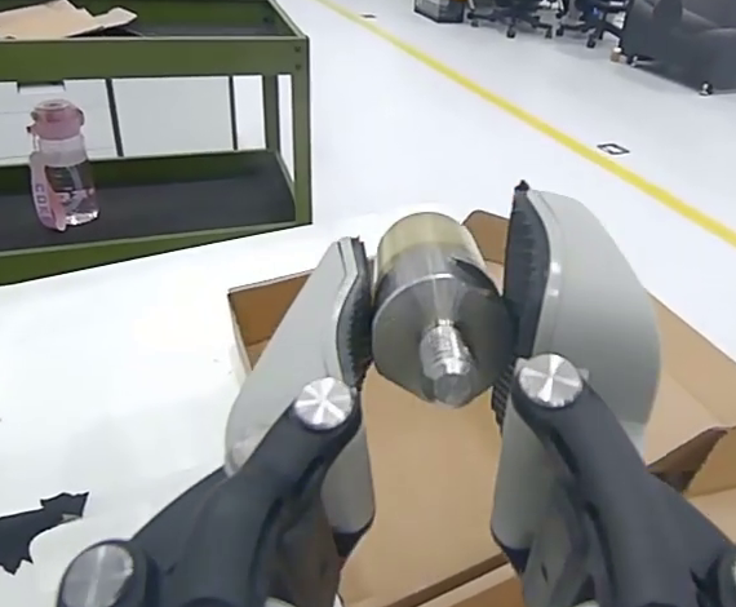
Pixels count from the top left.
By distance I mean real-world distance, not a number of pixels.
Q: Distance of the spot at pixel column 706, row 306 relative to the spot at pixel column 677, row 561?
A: 184 cm.
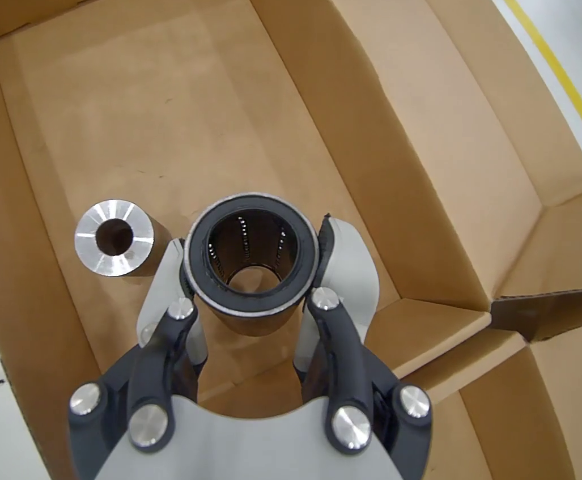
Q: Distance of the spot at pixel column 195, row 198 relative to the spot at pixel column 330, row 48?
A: 12 cm.
